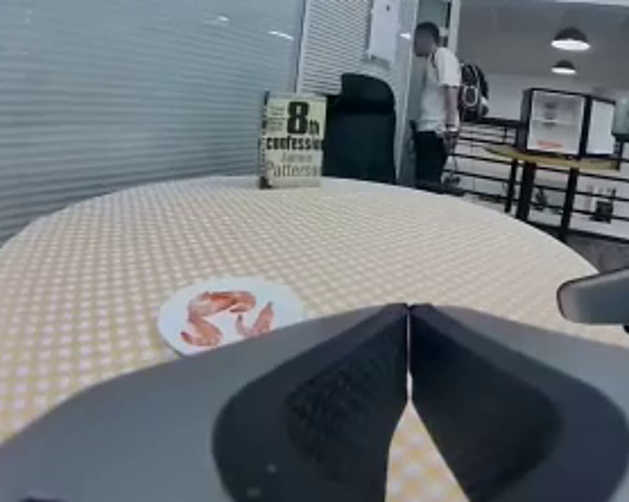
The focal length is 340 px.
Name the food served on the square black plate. The plate is round and white; it holds shrimp.
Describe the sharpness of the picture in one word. Soft
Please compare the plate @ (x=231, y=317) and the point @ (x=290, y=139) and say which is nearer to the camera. The plate is closer.
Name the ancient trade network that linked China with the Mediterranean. It was the Silk Road.
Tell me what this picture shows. A gripper is held over a round table with a checkered cover, where a plate of shrimp and an upright book sit, while a person stands in the background.
